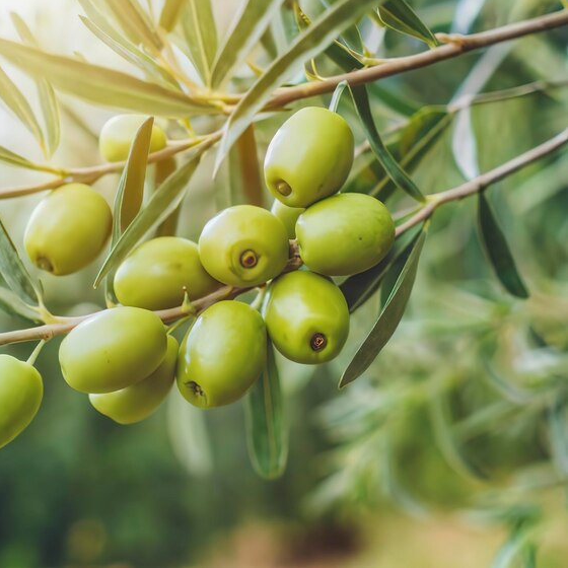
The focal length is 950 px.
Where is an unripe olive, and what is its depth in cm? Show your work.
Location: (221, 354)
Opposite edges: (195, 405), (249, 305)
Span in pixels = sqrt((249 - 195)^2 + (405 - 305)^2) = 114 px
Physical span ≈ 2.4 cm
Distance = focal length * physical span / span in pixels = 950 * 2.4 / 114 = 20.0 cm
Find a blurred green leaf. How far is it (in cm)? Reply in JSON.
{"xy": [99, 81], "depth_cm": 19.3}
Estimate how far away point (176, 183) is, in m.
0.217
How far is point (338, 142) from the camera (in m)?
0.201
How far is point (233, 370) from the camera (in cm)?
20.1
